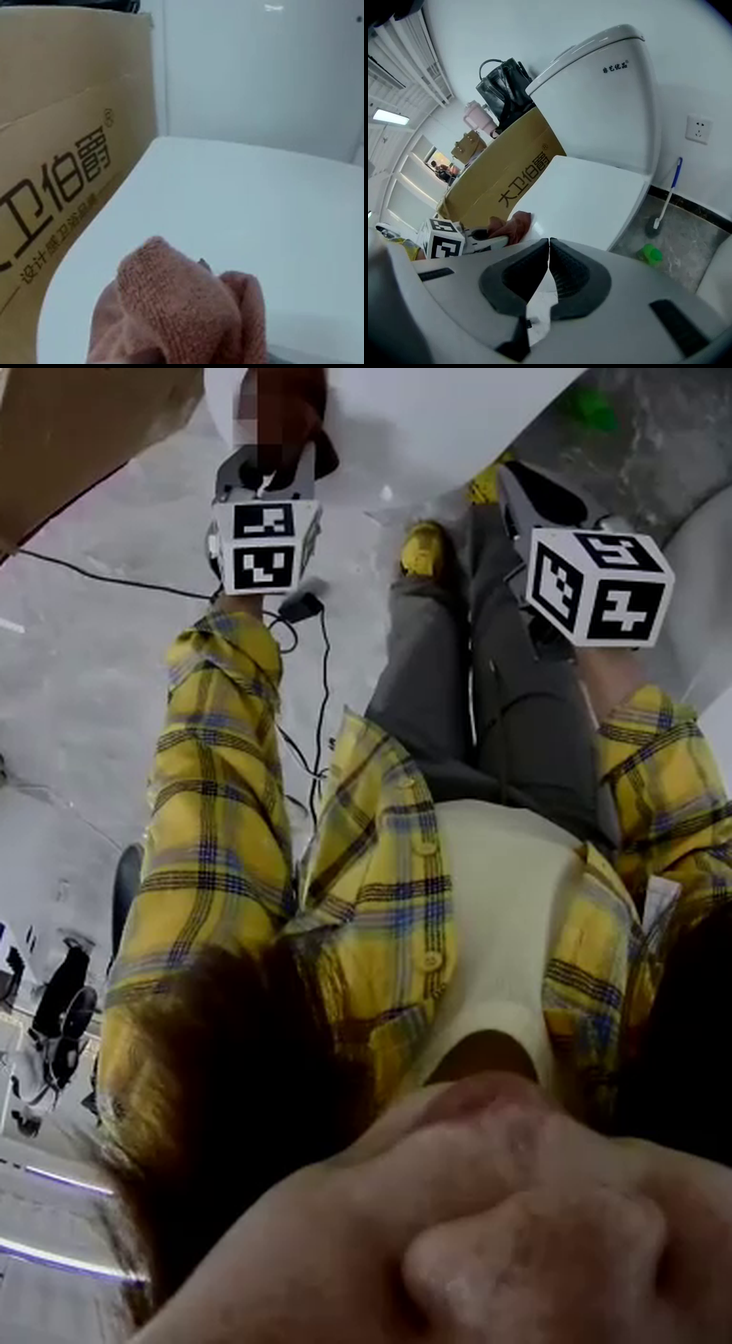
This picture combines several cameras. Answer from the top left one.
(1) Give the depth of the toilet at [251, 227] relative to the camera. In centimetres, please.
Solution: 24.2 centimetres.
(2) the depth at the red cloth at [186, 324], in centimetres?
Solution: 7.0 centimetres.
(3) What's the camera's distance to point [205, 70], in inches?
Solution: 14.7 inches.
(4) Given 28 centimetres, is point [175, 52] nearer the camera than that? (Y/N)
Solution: N.
